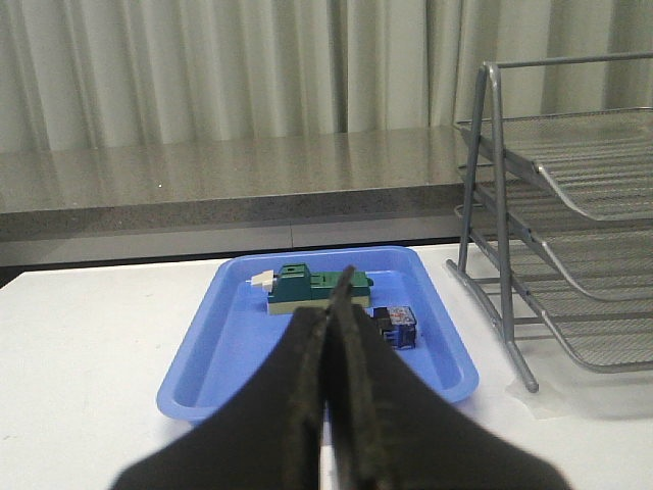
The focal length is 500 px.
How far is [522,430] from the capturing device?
0.385 metres

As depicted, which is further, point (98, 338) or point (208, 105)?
point (208, 105)

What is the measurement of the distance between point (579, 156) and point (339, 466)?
1.864 feet

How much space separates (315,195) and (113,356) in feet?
1.143

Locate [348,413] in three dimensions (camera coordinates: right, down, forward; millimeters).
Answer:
(4, 32, 85)

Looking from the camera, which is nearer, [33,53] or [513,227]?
[513,227]

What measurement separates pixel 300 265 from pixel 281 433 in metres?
0.525

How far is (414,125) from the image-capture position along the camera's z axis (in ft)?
4.190

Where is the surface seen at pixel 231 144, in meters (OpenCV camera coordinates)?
(-0.238, -0.193, 1.239)

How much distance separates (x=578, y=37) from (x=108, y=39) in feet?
3.770

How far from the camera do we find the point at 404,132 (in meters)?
1.231

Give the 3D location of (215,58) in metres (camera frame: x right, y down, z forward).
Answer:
(-0.269, -0.395, 1.215)

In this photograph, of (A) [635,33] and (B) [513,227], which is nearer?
(B) [513,227]

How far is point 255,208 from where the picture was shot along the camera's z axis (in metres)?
0.747

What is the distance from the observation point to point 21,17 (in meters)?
1.194

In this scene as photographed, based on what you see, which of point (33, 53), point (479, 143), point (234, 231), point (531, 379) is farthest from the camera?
point (33, 53)

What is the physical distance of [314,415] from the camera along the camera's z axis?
81 mm

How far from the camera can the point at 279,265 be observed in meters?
0.676

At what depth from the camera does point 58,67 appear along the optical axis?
124.1cm

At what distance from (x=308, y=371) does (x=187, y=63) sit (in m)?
1.299

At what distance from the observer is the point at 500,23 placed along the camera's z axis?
1.223 metres

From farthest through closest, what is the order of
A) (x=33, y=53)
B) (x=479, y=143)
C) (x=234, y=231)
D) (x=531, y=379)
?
(x=33, y=53) → (x=234, y=231) → (x=479, y=143) → (x=531, y=379)

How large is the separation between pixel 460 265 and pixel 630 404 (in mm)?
252
